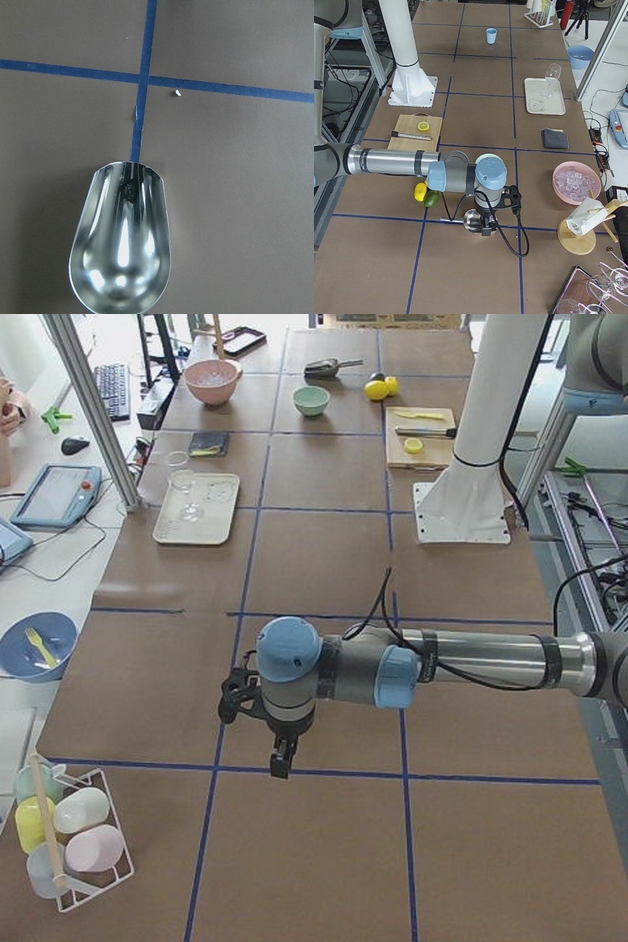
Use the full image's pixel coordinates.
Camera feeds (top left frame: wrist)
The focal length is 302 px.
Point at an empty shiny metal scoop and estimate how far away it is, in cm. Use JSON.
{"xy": [120, 255], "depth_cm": 30.7}
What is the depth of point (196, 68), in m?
0.324
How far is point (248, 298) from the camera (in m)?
0.331
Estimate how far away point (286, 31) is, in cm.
32.4
